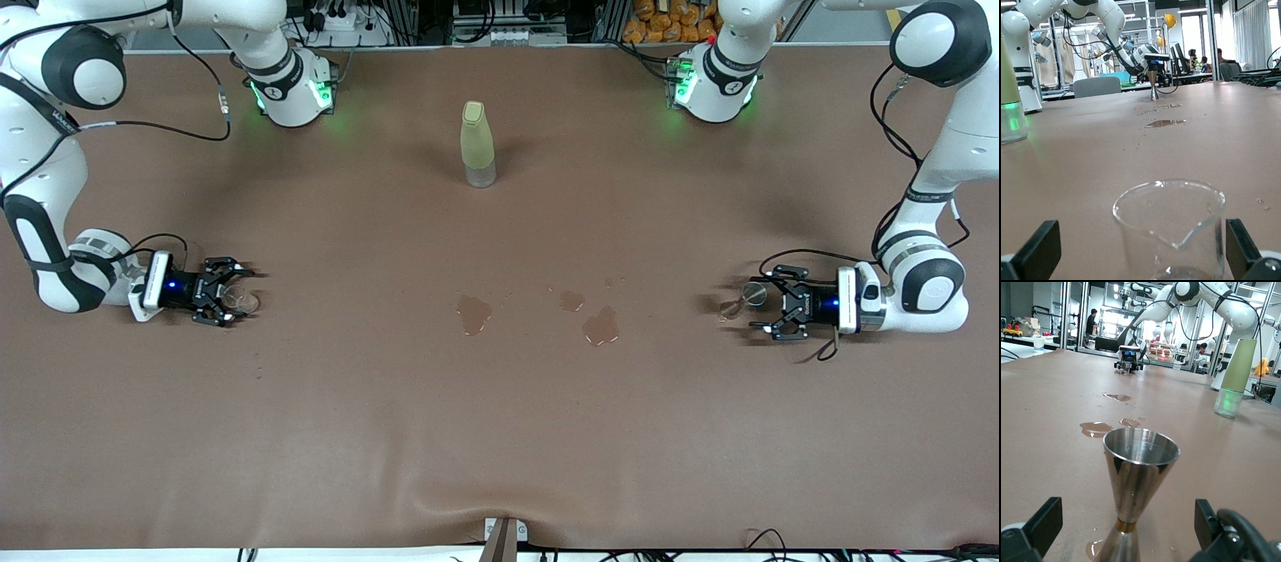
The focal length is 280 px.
Prompt: How far from the tips of my gripper is the pouring lip near (x=1170, y=230)?
[1] 26 millimetres
[2] 56 millimetres
[3] 122 millimetres
Response: 2

